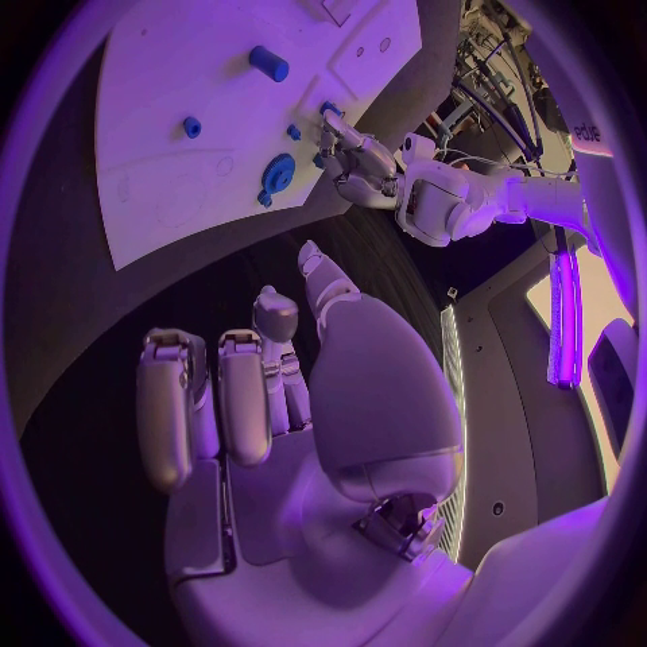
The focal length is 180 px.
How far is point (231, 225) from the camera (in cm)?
26.9
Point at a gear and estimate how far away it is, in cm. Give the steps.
Pixel: (278, 177)
Edges: (264, 189), (293, 160)
Apparent size = sqrt((293 - 264)**2 + (189 - 160)**2) = 41 px
Real size ~ 5.8 cm
Depth = focal length * real size / apparent size = 180 * 5.8 / 41 = 25.5 cm
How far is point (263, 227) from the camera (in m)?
0.356
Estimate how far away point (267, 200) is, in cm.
26.5
